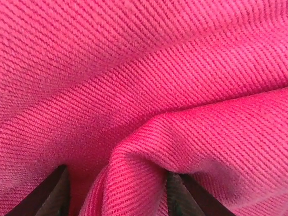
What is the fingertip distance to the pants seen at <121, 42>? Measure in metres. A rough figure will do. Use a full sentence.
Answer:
The Euclidean distance from the gripper fingertips to the pants seen at <121, 42> is 0.06 metres.
